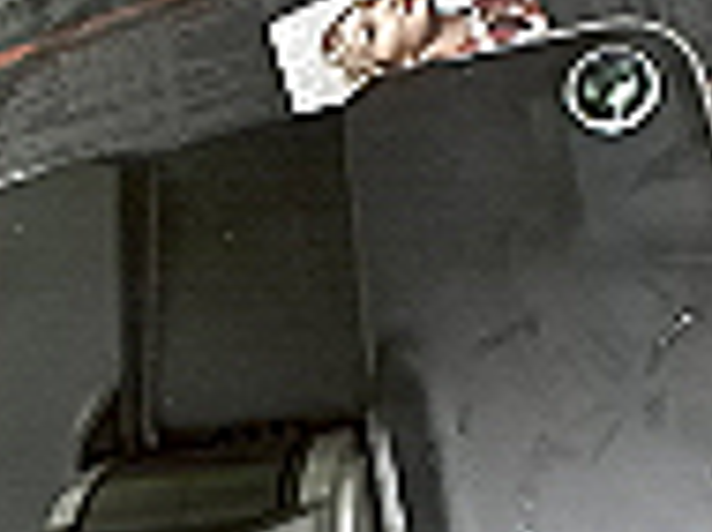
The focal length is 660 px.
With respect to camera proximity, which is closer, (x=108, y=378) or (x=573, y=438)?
(x=573, y=438)

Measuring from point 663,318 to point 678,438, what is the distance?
6.6 centimetres

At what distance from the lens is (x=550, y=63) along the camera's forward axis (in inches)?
16.73

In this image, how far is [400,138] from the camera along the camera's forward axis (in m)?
0.445

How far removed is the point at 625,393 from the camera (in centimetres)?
36.8

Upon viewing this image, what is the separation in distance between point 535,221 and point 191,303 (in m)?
0.262

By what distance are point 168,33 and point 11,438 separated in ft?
1.781

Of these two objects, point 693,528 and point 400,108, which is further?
point 400,108

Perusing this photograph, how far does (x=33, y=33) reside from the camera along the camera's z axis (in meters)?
0.880

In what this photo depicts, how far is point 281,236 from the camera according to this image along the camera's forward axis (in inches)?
19.54

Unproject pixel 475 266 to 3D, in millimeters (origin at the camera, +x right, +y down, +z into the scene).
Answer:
(75, 0, 409)

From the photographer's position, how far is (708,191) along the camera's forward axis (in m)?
0.378

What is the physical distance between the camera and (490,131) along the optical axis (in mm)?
427

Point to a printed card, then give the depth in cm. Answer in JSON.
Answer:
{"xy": [393, 11], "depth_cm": 70.0}

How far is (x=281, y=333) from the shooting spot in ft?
1.539

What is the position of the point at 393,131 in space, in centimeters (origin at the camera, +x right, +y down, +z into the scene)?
(2.6, -9.2, 44.8)

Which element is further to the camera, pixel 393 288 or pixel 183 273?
pixel 183 273

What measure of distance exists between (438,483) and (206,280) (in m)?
0.236
